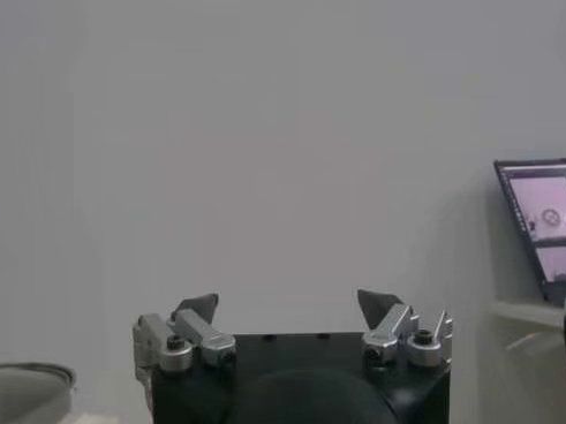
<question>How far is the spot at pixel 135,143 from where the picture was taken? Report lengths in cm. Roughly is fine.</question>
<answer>65cm from the camera.</answer>
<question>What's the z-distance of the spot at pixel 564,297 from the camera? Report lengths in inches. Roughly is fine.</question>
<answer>Depth: 23in.</answer>
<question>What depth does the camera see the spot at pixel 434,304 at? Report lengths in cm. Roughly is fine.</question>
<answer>Roughly 67cm from the viewpoint.</answer>
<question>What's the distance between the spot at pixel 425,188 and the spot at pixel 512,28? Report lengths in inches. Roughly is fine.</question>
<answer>Around 15in.</answer>
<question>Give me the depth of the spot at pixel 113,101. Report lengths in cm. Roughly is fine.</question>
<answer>Roughly 65cm from the viewpoint.</answer>
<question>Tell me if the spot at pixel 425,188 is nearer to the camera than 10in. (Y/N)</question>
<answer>N</answer>
